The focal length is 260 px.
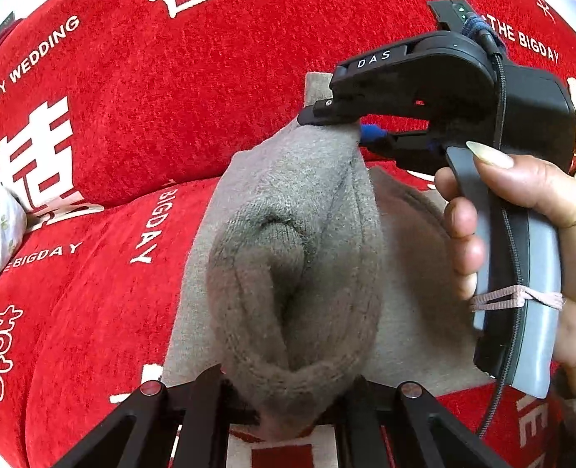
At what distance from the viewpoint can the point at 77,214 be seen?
415 millimetres

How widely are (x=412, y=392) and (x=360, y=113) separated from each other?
5.79 inches

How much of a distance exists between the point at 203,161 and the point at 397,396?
388 mm

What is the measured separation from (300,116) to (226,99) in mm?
185

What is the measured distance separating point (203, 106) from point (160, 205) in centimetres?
16.4

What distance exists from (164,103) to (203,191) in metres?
0.151

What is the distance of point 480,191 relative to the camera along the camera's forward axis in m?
0.091

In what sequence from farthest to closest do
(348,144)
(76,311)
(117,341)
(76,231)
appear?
(76,231) > (76,311) > (117,341) > (348,144)

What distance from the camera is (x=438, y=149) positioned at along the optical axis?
4.63 inches

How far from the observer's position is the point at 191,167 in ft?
1.250

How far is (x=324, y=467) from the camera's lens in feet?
0.353

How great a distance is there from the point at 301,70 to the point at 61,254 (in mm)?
484

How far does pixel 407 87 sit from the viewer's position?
9.7 cm

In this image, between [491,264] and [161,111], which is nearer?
[491,264]

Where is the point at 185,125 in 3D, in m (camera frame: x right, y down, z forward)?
(-0.146, -0.160, 0.328)

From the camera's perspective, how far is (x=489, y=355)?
0.233ft

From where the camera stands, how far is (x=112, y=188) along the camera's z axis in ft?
1.264

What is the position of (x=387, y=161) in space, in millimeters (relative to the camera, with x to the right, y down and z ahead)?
(167, -124, 397)

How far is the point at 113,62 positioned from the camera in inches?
11.01

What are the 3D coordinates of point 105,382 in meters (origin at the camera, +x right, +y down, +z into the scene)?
(-0.157, 0.125, 0.151)

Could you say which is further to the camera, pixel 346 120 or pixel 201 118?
pixel 201 118

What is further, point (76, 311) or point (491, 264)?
point (76, 311)

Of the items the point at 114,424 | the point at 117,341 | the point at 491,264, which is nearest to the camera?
the point at 114,424
